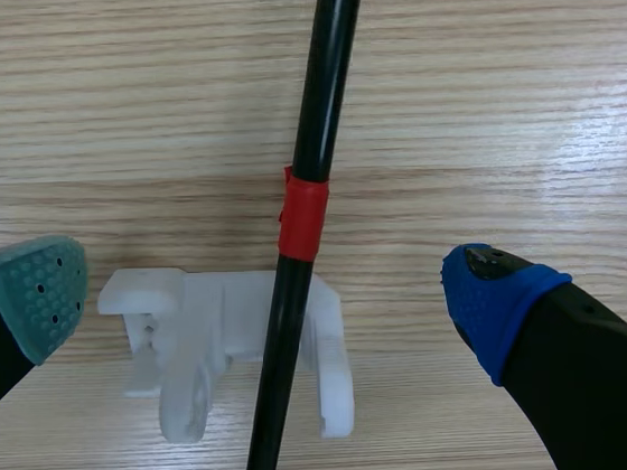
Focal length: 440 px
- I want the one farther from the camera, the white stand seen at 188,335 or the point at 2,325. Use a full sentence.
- Of the white stand seen at 188,335 and the point at 2,325, the more remote from the camera is the white stand seen at 188,335.
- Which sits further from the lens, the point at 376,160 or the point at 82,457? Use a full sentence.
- Of the point at 82,457 and the point at 376,160, the one sitting further away is the point at 82,457.
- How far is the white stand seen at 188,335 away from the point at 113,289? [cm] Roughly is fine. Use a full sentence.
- The direct distance between the white stand seen at 188,335 and the point at 113,289 works out to 3 centimeters.
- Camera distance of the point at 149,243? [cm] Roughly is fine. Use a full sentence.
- Looking through the camera, the point at 149,243 is about 17 centimeters away.
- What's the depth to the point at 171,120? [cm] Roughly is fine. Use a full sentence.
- From the lens, the point at 171,120 is about 15 centimeters away.
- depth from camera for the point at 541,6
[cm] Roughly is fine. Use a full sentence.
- The distance between the lens and the point at 541,6 is 14 centimeters.
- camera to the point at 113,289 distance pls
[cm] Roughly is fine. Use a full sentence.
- The distance from the camera to the point at 113,289 is 15 centimeters.
